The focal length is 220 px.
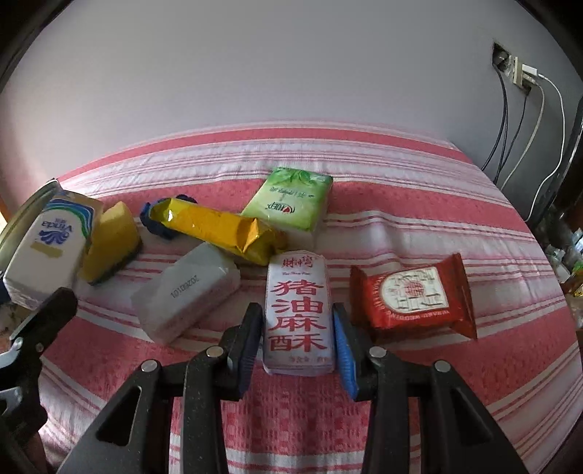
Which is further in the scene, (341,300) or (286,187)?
(286,187)

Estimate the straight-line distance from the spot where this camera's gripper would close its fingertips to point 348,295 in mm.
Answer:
34

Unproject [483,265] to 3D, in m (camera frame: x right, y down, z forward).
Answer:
(0.170, 0.013, 0.148)

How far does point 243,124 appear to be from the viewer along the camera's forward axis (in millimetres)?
344

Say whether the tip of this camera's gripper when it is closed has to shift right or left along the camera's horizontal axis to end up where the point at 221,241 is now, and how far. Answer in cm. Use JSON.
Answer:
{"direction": "left", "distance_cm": 3.8}

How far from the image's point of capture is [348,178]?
22.2 cm

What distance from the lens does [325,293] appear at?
0.373ft

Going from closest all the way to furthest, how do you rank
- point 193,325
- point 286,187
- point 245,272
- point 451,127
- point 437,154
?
point 193,325
point 245,272
point 286,187
point 437,154
point 451,127

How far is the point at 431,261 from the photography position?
152 mm

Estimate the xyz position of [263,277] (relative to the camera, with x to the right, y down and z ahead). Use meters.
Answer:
(-0.019, 0.017, 0.143)

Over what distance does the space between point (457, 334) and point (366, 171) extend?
7.48 inches

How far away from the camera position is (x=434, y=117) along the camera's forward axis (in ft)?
1.097

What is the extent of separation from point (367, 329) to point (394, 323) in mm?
14

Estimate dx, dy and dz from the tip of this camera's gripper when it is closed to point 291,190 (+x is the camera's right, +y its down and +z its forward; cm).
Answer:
(-0.3, -8.1, 3.3)

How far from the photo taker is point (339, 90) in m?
0.317

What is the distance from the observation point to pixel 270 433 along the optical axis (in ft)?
0.274

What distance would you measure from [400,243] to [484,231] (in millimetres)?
121

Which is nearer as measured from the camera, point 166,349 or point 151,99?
point 166,349

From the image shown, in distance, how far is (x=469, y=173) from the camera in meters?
0.259

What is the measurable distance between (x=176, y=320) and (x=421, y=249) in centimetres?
17.9

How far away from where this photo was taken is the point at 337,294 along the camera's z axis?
5.32 inches

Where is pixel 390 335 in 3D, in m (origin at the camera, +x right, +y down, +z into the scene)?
(0.051, 0.045, 0.104)

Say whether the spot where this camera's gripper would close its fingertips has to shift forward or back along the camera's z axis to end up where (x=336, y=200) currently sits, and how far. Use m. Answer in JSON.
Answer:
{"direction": "forward", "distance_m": 0.067}

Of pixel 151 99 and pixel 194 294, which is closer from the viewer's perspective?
pixel 194 294

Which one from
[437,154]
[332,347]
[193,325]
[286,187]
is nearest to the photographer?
[332,347]

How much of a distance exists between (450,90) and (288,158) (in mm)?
389

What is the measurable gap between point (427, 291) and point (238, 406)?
115mm
